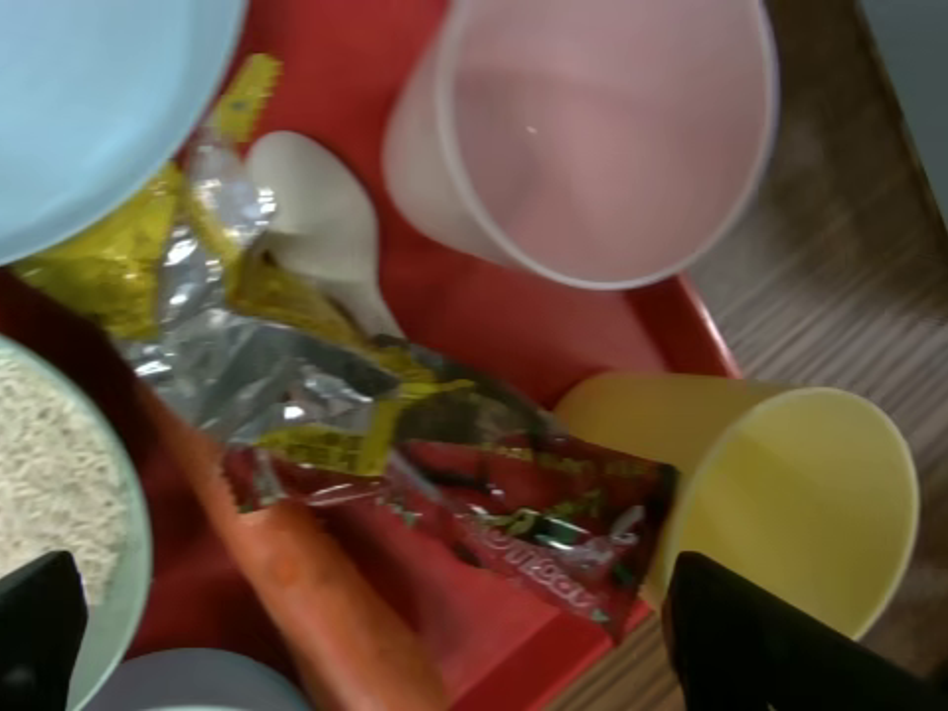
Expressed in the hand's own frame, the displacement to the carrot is 0.3cm left, 9.4cm down and 5.8cm forward.
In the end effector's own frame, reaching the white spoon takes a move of 1.6cm left, 1.9cm up and 12.0cm forward.
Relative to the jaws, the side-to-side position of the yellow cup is 11.8cm right.
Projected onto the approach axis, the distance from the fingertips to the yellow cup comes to 8.2cm.
